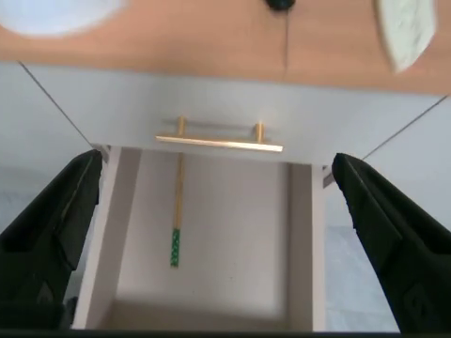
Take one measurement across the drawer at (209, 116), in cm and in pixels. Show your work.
Real size: about 37.7 cm
Opposite edges: (58, 104), (395, 132)
Size in the image = sqrt((395 - 58)^2 + (132 - 104)^2) = 338 px
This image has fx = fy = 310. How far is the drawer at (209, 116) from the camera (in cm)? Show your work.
Depth = focal length * real size / size in the image = 310 * 37.7 / 338 = 34.6 cm
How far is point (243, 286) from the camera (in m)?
0.562
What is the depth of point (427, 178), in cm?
47.0
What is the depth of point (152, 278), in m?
0.575
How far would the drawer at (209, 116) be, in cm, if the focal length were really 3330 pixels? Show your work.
Depth = focal length * real size / size in the image = 3330 * 37.7 / 338 = 371.4 cm
